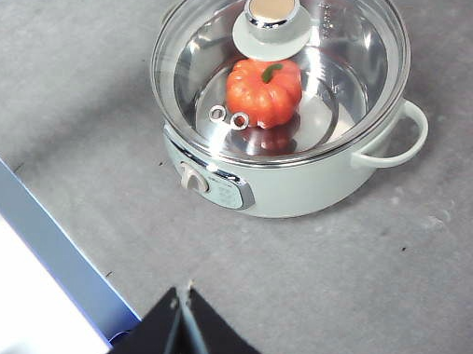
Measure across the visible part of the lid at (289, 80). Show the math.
Real size ≈ 23.9 cm
Endpoints: (152, 80), (405, 80)
Size in pixels = 405 - 152 = 253 px
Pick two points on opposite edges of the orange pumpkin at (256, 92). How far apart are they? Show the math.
Real size ≈ 7.9 cm
Endpoints: (226, 92), (301, 94)
Size in pixels = sqrt((301 - 226)^2 + (94 - 92)^2) = 75 px
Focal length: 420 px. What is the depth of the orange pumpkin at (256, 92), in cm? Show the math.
Distance from the camera = focal length * real size / size in pixels = 420 * 7.9 / 75 = 44.2 cm
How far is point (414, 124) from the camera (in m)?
0.492
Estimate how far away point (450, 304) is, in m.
0.413
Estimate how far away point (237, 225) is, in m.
0.497
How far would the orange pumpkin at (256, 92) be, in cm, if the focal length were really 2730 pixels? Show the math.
Distance from the camera = focal length * real size / size in pixels = 2730 * 7.9 / 75 = 287.6 cm
